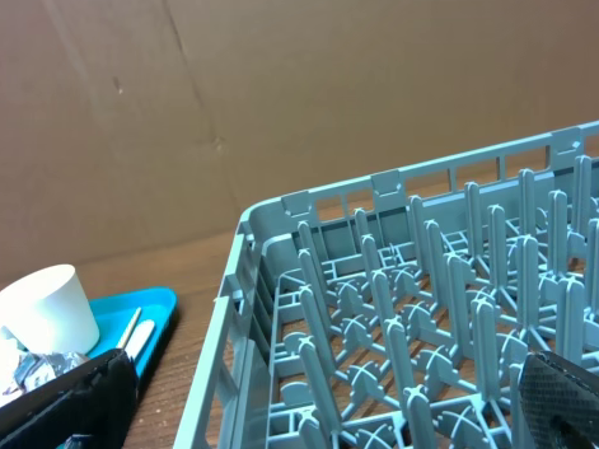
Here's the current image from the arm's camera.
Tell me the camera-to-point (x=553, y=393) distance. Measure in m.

Around 0.079 m.

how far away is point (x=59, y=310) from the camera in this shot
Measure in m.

Around 0.423 m.

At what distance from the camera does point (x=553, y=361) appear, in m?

Around 0.081 m.

